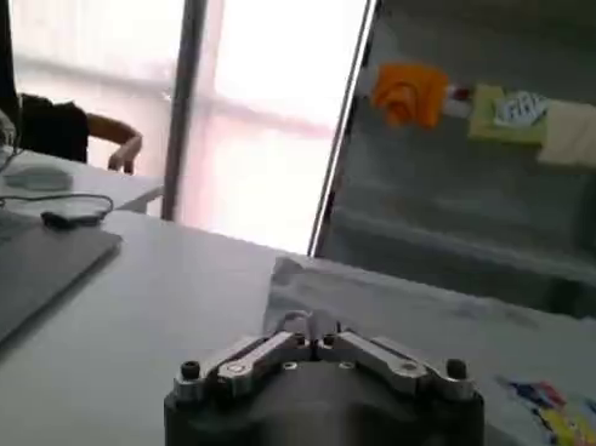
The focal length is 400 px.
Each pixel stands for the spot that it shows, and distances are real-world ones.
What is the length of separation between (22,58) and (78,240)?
1777 mm

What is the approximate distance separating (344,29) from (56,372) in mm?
1556

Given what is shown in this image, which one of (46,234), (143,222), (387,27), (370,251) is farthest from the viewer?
(370,251)

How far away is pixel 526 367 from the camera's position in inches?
18.12

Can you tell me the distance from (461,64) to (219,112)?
3.144ft

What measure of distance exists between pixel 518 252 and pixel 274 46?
3.819 ft

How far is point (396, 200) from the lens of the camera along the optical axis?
1.415 meters

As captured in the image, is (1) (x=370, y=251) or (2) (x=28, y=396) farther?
(1) (x=370, y=251)

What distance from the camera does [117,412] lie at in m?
0.280

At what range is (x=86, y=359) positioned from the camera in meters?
0.322

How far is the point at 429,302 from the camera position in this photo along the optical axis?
1.875 ft

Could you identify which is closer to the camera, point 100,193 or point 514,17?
point 100,193

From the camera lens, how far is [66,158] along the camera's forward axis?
5.104 feet

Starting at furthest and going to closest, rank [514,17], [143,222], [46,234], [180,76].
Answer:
[180,76] > [514,17] > [143,222] > [46,234]

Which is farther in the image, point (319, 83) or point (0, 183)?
point (319, 83)

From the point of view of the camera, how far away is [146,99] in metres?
1.754

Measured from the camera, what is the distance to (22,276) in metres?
0.386

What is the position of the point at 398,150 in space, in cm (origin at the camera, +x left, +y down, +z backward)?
(-36.2, -26.0, -145.7)

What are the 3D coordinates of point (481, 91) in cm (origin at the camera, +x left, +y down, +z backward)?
(-47.4, -34.1, -105.0)

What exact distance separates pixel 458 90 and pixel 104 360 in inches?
42.89

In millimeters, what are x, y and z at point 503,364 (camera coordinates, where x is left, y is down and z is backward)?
(-233, 161, -458)

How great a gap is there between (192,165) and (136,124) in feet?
1.039

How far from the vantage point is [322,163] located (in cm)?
168.8
